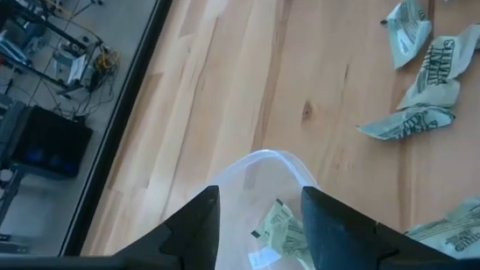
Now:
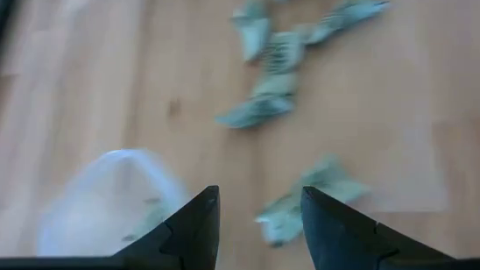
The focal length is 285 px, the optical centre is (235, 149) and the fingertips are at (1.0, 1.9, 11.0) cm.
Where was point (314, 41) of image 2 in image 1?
out of view
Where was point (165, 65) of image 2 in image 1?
[301, 70]
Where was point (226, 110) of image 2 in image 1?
[370, 119]
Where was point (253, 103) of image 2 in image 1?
[405, 115]
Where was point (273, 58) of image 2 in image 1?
[432, 65]
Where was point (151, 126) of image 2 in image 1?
[284, 130]
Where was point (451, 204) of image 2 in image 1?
out of view
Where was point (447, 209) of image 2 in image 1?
out of view
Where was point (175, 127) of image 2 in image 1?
[310, 133]
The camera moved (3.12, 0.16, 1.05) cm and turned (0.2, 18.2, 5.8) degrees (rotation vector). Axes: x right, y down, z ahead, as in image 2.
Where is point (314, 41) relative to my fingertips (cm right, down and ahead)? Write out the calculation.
Match in image 1: out of view, so can't triangulate
Depth by eye ≈ 18.8 cm
Right of the camera = (x − centre x) × depth ÷ focal length = (314 − 235) × 18.8 ÷ 285 = 5.2 cm
Down from the camera = (y − centre y) × depth ÷ focal length = (41 − 149) × 18.8 ÷ 285 = -7.1 cm
Offset = (right, down, depth) − fingertips = (5.2, -7.1, 18.8) − (1.0, 1.9, 11.0) = (4.2, -9.0, 7.8) cm
Between the fingers? no
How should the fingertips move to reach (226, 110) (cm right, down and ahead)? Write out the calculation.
Match in image 1: (370, 119)
Lens distortion: small
Without the rotation = (370, 119) rotated by (-0.2, -18.2, -5.8) degrees = (268, 115)
Shift in x = 268 − 226 = 42 px
Pixels from centre = 268 − 235 = 33 px
Depth = (focal length × move right − pixels from centre × move ahead) ÷ shift = (285 × 3.12 − 33 × 1.05) ÷ 42 = (889.2 − 34.65) ÷ 42 = 854.55 ÷ 42 = 20.3 cm
Right of the camera = (x − centre x) × depth ÷ focal length = (226 − 235) × 20.3 ÷ 285 = -0.6 cm
Down from the camera = (y − centre y) × depth ÷ focal length = (110 − 149) × 20.3 ÷ 285 = -2.8 cm
Offset = (right, down, depth) − fingertips = (-0.6, -2.8, 20.3) − (1.0, 1.9, 11.0) = (-1.6, -4.7, 9.3) cm
Between the fingers? no
